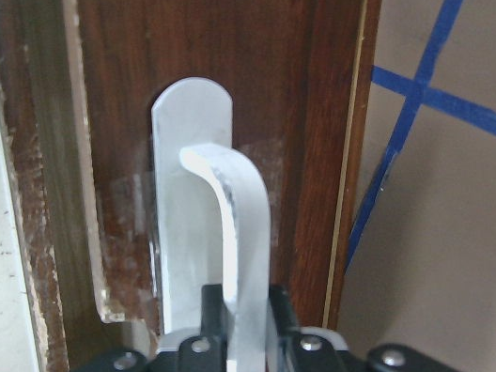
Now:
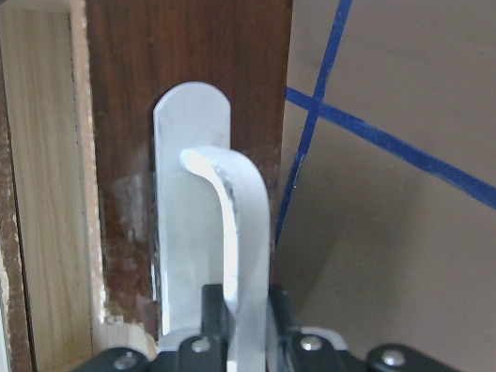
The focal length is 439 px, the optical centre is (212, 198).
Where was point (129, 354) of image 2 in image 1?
on the gripper
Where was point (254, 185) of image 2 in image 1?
moved
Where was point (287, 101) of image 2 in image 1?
[375, 85]
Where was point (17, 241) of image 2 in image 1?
[56, 280]
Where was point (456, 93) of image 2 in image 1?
out of view
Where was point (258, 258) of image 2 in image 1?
moved
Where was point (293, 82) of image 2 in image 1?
[385, 60]
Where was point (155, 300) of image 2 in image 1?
moved
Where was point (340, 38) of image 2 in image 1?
[461, 3]
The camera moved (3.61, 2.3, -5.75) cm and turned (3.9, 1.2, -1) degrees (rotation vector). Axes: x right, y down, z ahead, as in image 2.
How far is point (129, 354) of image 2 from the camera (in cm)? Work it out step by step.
Same point in image 1: it moves with the camera, so can't triangulate
Depth ≈ 10.6 cm
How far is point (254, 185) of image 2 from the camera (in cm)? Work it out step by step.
Same point in image 1: it moved, so can't triangulate
Depth ≈ 12.8 cm
